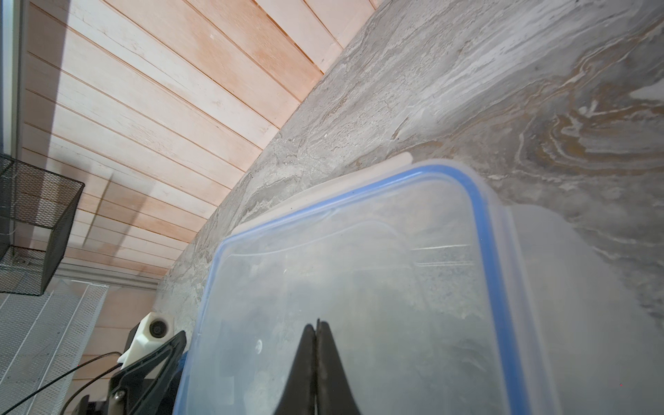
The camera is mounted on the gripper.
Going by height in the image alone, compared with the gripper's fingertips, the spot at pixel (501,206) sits higher.
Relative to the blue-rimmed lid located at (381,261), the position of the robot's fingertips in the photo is lower.
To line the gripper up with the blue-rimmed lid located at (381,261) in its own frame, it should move 5.2 cm right and 4.1 cm down.
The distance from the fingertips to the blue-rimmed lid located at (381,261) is 11.5 cm.
